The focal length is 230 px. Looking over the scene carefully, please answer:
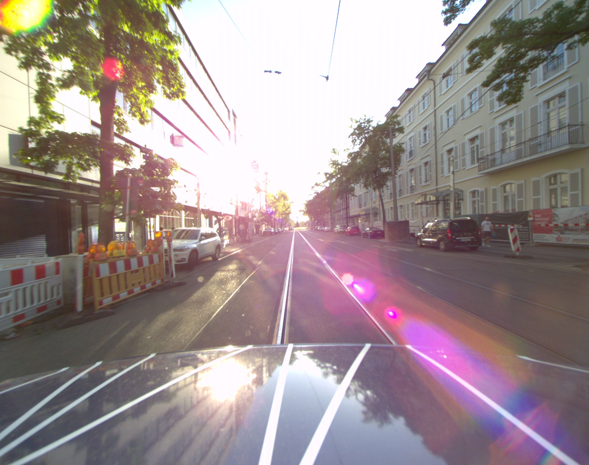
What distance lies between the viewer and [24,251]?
8063 millimetres

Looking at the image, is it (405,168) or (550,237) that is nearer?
(550,237)

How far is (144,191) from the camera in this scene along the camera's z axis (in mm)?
6092

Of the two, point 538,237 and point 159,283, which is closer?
point 159,283

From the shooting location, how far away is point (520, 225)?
13.4 meters

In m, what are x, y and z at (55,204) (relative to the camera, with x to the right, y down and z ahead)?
(-9.69, -1.14, 9.16)

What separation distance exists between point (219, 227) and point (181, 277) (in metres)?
22.7

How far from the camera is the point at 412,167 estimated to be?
87.1ft

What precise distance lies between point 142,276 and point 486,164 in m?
21.3

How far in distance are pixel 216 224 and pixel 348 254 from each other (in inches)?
793

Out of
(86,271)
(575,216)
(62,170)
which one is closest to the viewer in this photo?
(86,271)

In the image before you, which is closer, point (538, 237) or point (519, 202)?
point (538, 237)

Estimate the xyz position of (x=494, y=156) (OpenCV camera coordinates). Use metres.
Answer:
(13.61, -5.16, 15.73)

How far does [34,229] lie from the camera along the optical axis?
8.37m

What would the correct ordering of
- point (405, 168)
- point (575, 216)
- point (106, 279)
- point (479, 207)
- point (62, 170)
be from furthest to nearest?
1. point (405, 168)
2. point (479, 207)
3. point (575, 216)
4. point (62, 170)
5. point (106, 279)

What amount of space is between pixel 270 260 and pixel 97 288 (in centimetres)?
782

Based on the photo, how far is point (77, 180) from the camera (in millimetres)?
6486

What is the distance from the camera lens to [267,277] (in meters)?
7.71

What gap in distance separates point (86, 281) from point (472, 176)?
22.8 meters

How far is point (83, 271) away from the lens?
445 centimetres

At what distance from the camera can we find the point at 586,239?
34.2ft

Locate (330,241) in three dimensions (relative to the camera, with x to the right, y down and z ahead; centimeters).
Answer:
(369, 87, 2371)

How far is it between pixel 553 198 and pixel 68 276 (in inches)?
803
